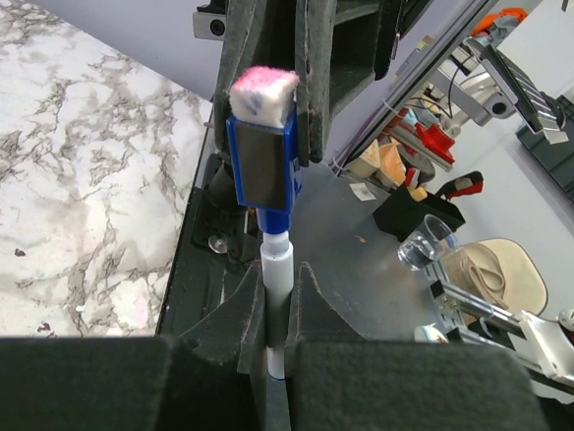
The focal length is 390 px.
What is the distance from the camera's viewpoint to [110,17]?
674mm

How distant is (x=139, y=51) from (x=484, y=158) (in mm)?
2640

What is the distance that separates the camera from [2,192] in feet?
1.293

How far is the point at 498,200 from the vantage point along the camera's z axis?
2501mm

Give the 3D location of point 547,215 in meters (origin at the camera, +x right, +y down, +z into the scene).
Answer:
(1.531, 0.002, 2.185)

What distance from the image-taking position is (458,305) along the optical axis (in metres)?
0.771

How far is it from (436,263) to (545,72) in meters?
2.405

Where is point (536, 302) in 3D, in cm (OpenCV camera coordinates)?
(82.9, 28.9, 123.6)

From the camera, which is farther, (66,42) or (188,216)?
(66,42)

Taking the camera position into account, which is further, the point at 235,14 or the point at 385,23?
the point at 385,23

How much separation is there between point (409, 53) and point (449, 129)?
0.775 meters

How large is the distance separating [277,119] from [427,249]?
737 millimetres

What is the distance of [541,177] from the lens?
2312mm

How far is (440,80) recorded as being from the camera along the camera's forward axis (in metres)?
0.744

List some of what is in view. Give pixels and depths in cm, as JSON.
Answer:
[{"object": "white pen", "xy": [276, 255], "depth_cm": 10.6}]

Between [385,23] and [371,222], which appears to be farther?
[371,222]

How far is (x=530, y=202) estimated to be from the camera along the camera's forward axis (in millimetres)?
2312

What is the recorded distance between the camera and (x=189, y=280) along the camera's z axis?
1.485 feet
